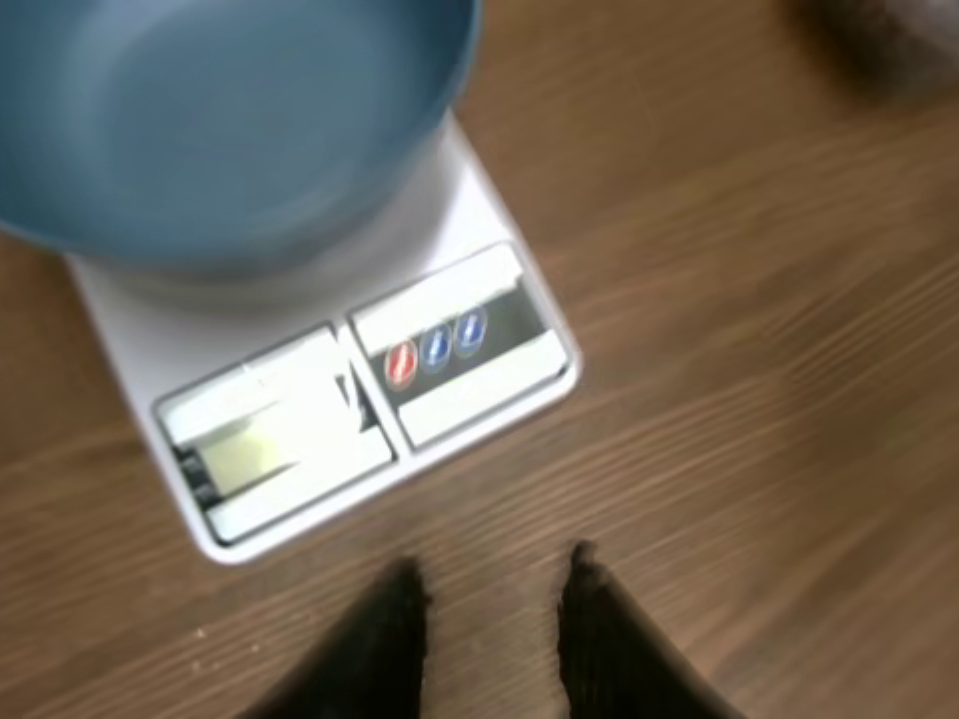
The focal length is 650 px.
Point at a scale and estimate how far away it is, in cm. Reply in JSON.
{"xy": [316, 376], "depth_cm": 23.3}
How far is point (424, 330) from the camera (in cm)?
24.2
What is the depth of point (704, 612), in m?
0.249
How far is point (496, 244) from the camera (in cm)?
25.2
